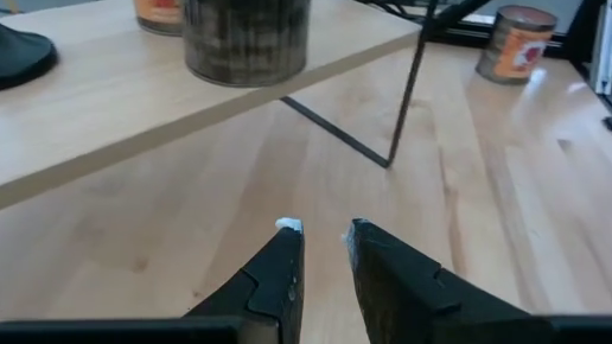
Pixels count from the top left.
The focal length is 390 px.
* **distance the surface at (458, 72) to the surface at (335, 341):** 46 centimeters
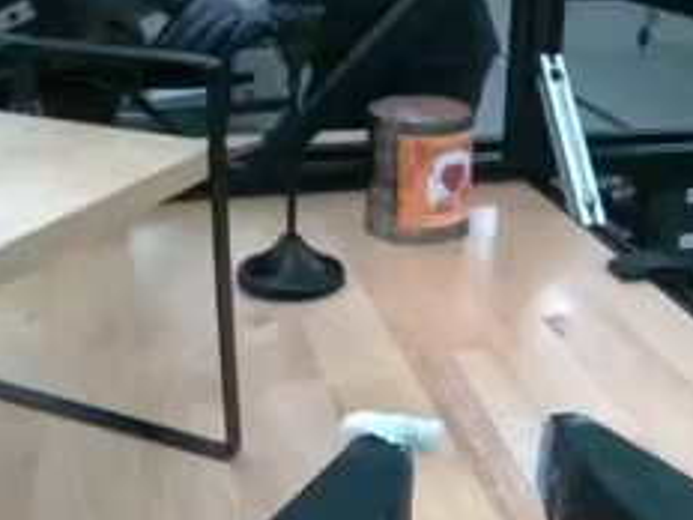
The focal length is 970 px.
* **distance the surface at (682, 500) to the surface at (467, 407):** 40 centimeters
